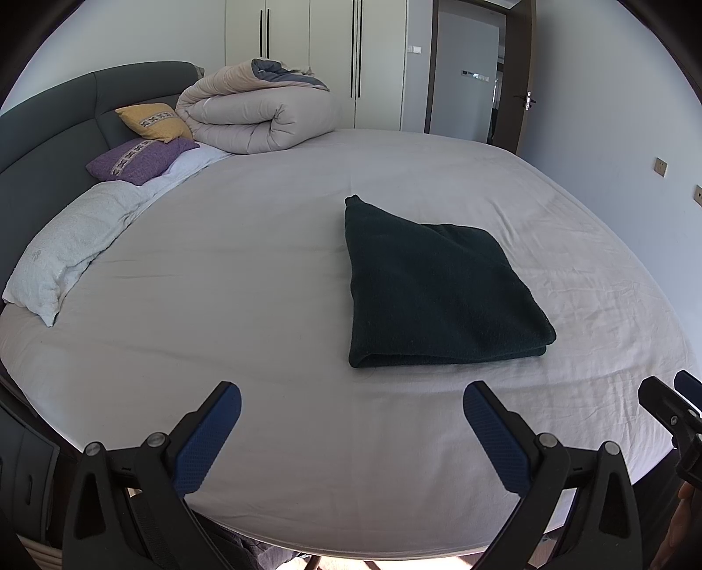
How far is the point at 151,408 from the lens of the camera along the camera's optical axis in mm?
209

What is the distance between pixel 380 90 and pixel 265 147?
1.496 m

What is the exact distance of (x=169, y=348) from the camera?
0.874 ft

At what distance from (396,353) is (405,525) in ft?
0.499

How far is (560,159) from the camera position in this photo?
130.7 cm

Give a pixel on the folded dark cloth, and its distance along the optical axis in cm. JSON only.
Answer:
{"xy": [435, 284], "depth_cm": 28.6}

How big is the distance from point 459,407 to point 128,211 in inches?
35.61

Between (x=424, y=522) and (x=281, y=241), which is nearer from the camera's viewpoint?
(x=424, y=522)

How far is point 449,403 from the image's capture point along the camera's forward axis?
0.226 meters

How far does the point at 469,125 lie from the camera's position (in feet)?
9.219

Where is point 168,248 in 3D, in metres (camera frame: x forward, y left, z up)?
(0.429, 0.356, 0.109)

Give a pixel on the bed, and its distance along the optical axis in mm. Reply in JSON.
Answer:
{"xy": [263, 271], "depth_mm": 365}

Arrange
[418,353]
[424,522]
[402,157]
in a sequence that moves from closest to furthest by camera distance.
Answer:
[424,522] < [418,353] < [402,157]

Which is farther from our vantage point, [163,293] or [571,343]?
[163,293]

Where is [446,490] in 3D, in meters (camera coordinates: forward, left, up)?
(0.168, -0.075, -0.147)

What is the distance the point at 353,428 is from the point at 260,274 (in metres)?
0.244

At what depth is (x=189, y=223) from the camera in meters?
0.495

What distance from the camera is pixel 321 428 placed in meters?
0.212

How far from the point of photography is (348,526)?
150 mm
